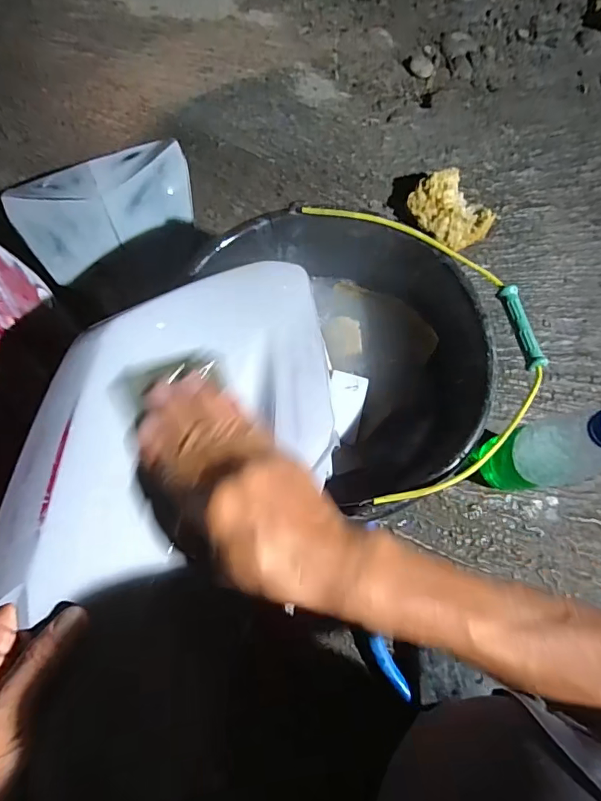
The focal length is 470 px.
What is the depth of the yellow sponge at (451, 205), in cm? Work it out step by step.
Opposite edges: (423, 177), (477, 242)
Real span ≈ 11.7 cm
Span in the image = sqrt((477 - 423)^2 + (242 - 177)^2) = 85 px
Distance = focal length * real span / span in the image = 470 * 11.7 / 85 = 64.7 cm
